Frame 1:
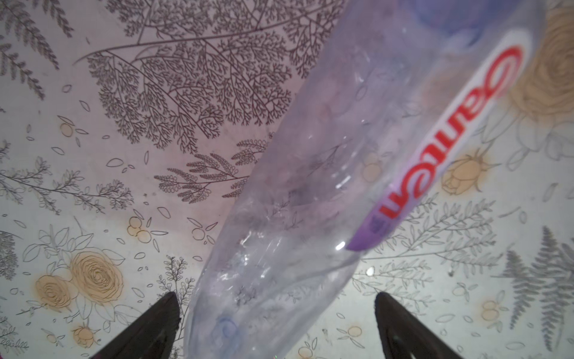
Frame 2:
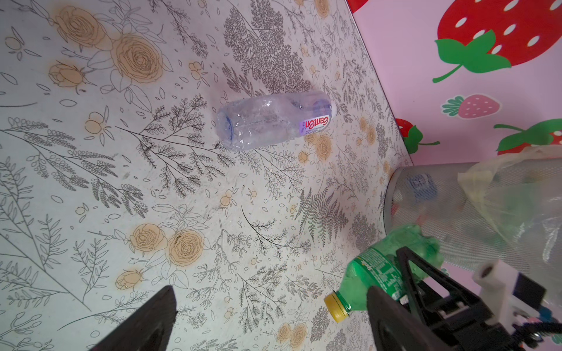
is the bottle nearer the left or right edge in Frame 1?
right

